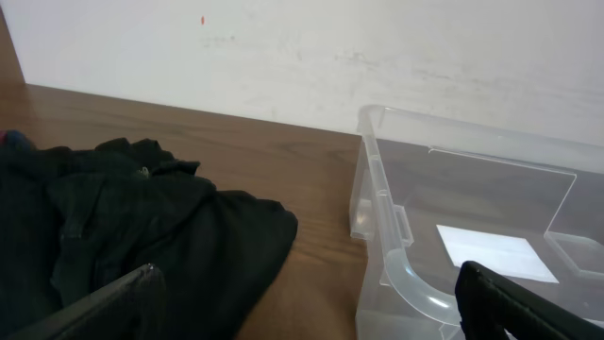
What's the depth of the spot at x=27, y=214 in this frame?
1) 4.1 in
2) 8.9 in
3) 19.1 in
2
By what amount is the spot at x=519, y=258 deeper than the spot at x=297, y=290?
1) 1.6 in
2) 2.9 in
2
What's the camera's distance to the spot at x=539, y=182?
1) 33.1 in
2) 15.5 in
2
Give me the range from the camera to the spot at x=430, y=189.
1) 7.5 in
2) 3.5 in
3) 34.0 in
4) 15.9 in
4
